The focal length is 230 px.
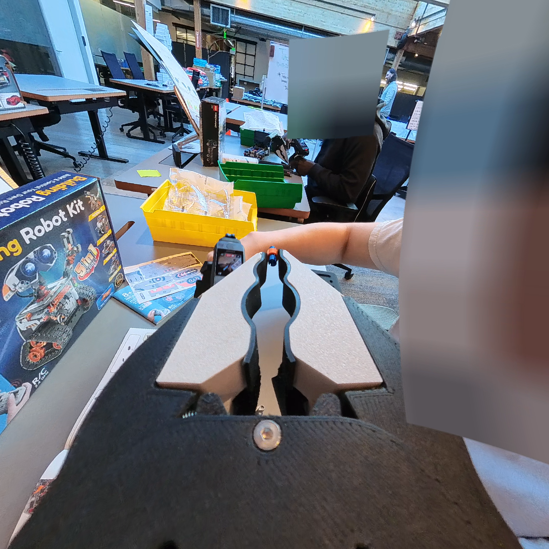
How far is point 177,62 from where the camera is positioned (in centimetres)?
125.0

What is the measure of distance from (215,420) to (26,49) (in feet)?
22.311

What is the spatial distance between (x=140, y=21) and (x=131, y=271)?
23.258 feet

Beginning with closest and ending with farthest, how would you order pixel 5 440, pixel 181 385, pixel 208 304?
pixel 181 385 → pixel 208 304 → pixel 5 440

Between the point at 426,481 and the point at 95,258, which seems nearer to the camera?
the point at 426,481

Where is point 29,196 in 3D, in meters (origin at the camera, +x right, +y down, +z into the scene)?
(-0.314, -0.100, 0.296)

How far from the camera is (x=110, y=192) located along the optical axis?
7.416 ft

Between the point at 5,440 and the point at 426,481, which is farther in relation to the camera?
the point at 5,440

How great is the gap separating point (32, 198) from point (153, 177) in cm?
71.9

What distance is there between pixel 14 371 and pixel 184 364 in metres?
0.380

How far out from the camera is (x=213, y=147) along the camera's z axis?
1101mm

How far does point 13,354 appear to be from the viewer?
0.921 feet

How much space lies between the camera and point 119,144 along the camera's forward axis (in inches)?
137.77

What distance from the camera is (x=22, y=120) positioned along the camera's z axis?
154.5 cm

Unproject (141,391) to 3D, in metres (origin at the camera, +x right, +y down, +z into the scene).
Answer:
(-0.036, 0.032, 0.063)

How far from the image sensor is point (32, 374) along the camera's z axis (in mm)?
314

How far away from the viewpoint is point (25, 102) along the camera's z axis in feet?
5.224

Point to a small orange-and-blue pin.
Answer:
(271, 256)
